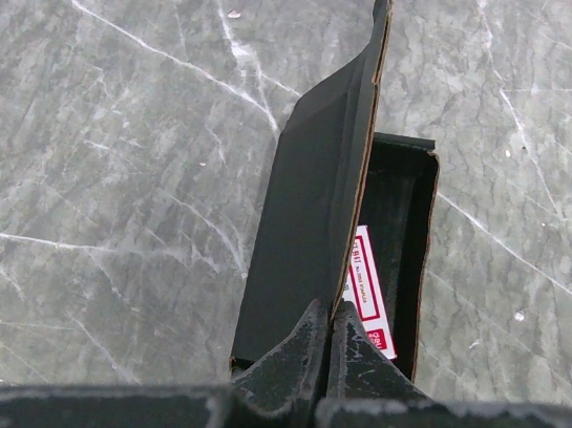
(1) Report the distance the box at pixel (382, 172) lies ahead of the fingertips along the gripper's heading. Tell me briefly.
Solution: 12.0 cm from the fingertips.
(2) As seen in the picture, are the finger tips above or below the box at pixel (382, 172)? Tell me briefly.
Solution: In the picture, the finger tips are below the box at pixel (382, 172).
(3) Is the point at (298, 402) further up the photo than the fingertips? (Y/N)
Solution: N.
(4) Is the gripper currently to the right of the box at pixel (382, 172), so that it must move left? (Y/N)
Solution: N
